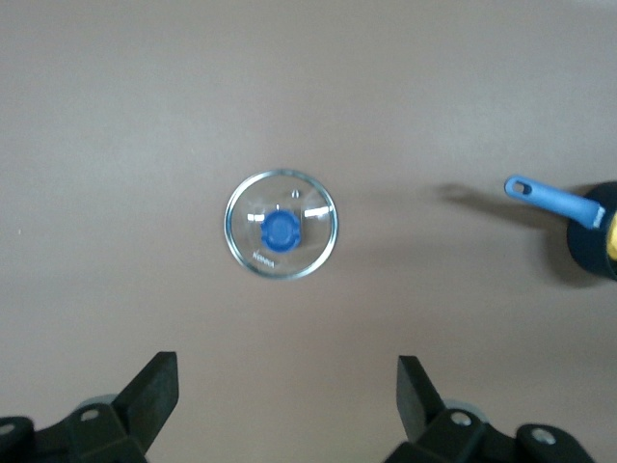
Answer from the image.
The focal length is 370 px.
depth from camera for the surface at x=107, y=434 3.7 inches
What depth would a depth sensor at the camera report for the surface at x=131, y=332? 23.5 inches
Depth order question: does the surface at x=440, y=321 come after the surface at x=299, y=43 going away from the camera? yes
Is the surface at x=326, y=432 out past 58 inches from the camera? no
Along the viewing direction, how far away is the surface at x=392, y=182? 22.9 inches
